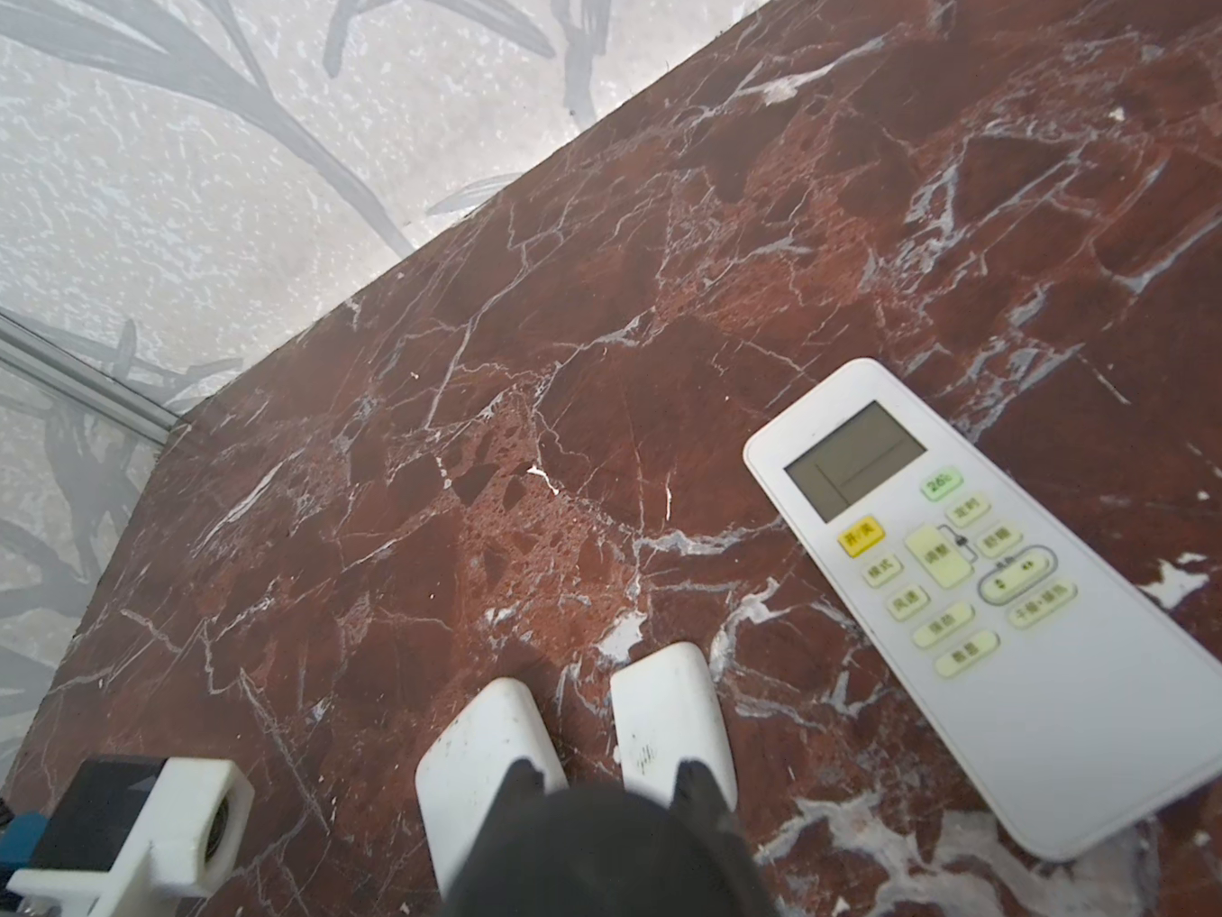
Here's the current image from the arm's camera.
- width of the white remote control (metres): 0.05
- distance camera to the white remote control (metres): 0.13
